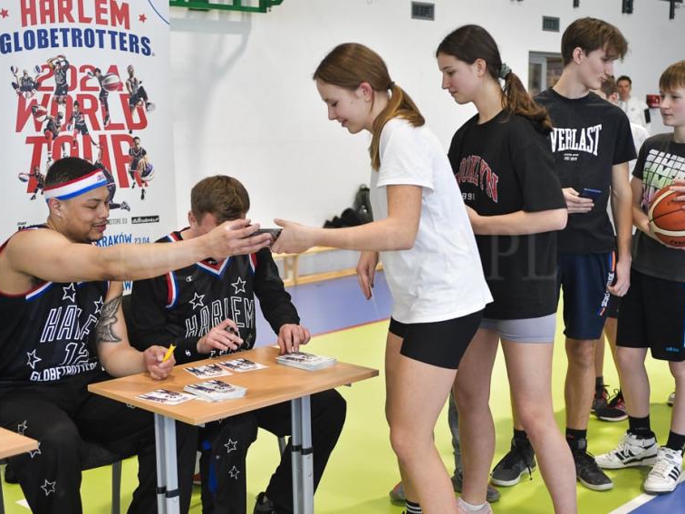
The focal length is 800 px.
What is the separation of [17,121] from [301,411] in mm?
3130

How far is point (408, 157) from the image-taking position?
217 centimetres

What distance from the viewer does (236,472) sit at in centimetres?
263

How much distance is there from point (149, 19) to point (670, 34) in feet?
35.8

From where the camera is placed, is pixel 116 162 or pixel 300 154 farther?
pixel 300 154

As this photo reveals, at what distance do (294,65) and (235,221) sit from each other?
19.6 ft

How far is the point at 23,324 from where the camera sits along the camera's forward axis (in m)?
2.58

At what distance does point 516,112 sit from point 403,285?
28.9 inches

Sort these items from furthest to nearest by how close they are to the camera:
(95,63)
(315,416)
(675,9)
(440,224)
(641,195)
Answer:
1. (675,9)
2. (95,63)
3. (641,195)
4. (315,416)
5. (440,224)

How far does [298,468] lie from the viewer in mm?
2659

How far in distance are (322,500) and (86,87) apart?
2.94m

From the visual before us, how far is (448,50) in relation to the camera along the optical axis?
2585mm

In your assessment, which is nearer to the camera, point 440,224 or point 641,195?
point 440,224

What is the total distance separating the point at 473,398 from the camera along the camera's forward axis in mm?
2838

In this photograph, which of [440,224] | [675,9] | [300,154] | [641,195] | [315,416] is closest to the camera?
[440,224]

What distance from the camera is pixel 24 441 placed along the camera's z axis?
1897 millimetres

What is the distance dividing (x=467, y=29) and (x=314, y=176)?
583cm

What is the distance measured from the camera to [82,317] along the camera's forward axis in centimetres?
267

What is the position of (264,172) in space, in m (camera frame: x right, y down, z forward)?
(-0.77, -0.83, 7.90)

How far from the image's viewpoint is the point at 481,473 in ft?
9.56

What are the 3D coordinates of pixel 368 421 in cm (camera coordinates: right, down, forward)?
(14, 87, 422)

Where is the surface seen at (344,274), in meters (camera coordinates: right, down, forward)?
(0.02, 0.18, 8.27)

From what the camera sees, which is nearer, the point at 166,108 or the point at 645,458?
the point at 645,458
